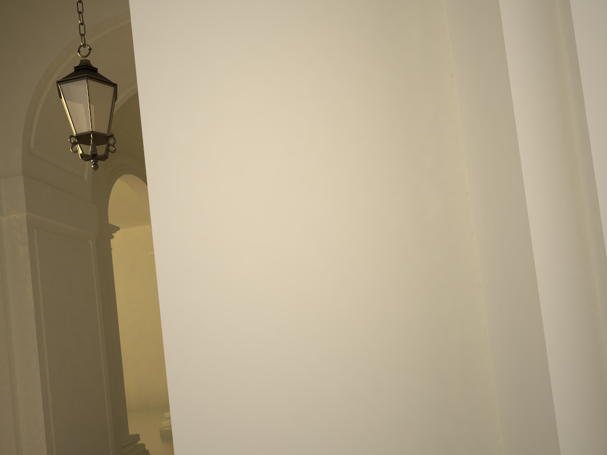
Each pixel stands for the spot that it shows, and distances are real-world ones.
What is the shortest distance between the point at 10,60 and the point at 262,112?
265 inches

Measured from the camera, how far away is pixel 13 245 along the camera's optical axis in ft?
20.3

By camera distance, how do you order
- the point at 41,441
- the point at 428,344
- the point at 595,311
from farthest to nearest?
the point at 41,441
the point at 428,344
the point at 595,311

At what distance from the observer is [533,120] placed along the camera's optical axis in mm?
540

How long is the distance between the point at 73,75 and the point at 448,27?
4069 mm

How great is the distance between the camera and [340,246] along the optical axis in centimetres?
92

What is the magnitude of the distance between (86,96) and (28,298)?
2855mm

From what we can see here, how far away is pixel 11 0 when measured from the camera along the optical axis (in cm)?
674

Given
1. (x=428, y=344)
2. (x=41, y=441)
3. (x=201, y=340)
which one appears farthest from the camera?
(x=41, y=441)

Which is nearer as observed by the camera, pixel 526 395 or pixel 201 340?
pixel 526 395

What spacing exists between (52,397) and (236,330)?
19.7ft

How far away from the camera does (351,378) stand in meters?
0.87

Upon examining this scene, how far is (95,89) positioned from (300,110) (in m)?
3.83

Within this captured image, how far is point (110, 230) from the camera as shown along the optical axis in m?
9.79

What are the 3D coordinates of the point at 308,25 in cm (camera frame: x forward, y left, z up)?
(100, -1, 34)

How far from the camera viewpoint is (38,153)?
6.70 m

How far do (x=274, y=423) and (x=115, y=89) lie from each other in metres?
4.16

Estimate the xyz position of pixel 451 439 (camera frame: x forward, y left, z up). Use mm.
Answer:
(826, -237, -337)

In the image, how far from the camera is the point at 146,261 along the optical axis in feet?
65.3

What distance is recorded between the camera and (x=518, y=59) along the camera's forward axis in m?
0.55

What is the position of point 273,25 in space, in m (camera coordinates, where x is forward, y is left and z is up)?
(1.01, 0.05, 0.35)

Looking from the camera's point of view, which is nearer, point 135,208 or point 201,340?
point 201,340

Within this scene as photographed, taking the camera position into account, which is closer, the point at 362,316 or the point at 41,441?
the point at 362,316
